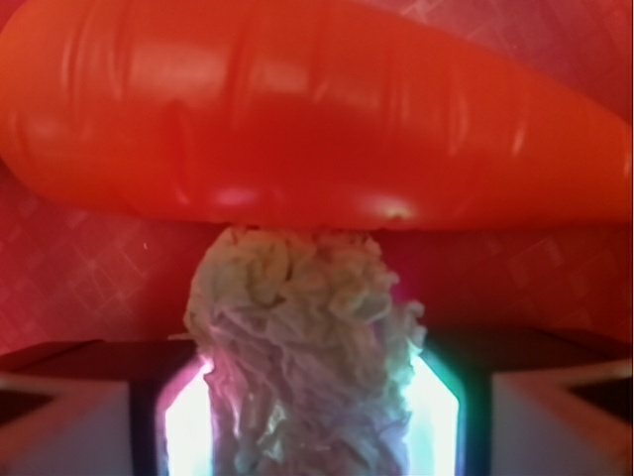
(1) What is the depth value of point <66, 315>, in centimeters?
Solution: 8.1 centimeters.
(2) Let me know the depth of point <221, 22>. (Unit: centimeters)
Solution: 5.1 centimeters.
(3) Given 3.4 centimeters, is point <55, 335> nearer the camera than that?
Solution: No.
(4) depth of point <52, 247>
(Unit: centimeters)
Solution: 7.7 centimeters.
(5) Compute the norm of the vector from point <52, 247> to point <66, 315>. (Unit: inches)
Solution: 0.7 inches.
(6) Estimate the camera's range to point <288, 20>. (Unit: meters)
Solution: 0.052 meters.
